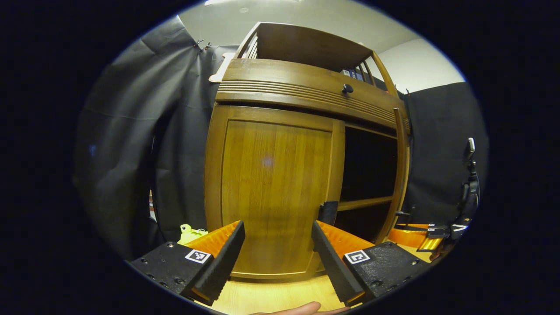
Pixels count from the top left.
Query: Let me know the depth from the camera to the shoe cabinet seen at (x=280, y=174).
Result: Depth: 250 millimeters.
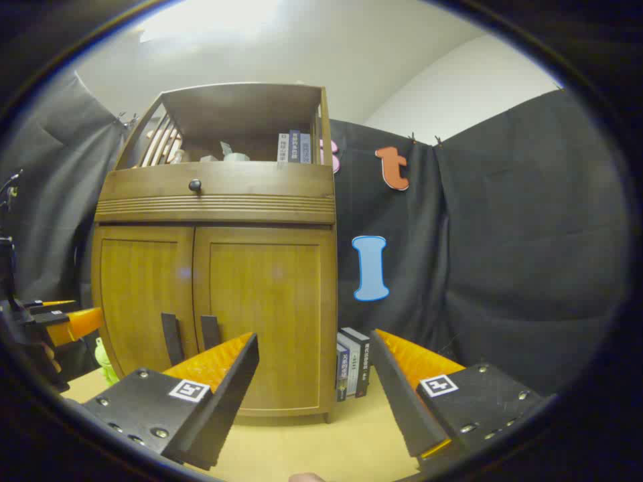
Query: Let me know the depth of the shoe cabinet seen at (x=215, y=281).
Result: Depth: 353 millimeters.
